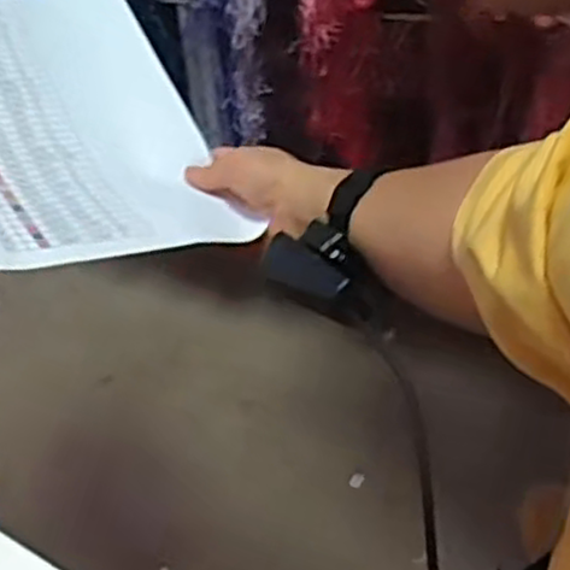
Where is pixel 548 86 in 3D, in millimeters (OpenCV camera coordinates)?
(295, -224, 972)

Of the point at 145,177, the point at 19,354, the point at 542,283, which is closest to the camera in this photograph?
the point at 542,283

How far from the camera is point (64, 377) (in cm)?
208.9

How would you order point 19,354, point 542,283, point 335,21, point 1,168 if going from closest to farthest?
point 542,283 → point 1,168 → point 335,21 → point 19,354

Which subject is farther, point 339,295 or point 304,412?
point 304,412

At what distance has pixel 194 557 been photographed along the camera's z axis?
4.511 feet

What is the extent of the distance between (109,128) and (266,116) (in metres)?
0.622

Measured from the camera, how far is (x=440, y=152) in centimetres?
115.4

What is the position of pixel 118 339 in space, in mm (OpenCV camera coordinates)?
(-413, 134, 2103)

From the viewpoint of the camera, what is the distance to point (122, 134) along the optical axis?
63.3 centimetres

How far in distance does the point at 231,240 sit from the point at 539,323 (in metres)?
0.302

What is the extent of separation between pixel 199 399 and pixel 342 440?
0.279m

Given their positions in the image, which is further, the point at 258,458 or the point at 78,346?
the point at 78,346

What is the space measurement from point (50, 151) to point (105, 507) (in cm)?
92.7

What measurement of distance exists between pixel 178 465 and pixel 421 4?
0.919 metres

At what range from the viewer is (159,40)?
46.70 inches

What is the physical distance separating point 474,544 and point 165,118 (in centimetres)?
107.7

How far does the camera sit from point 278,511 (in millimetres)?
1470

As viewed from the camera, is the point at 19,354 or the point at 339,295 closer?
the point at 339,295

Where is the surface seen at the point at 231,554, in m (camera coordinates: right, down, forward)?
(-0.087, 0.425, 1.391)

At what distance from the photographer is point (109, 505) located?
138.9 cm

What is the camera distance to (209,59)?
118.4 centimetres

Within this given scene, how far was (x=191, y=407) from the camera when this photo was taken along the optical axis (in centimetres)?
162.2
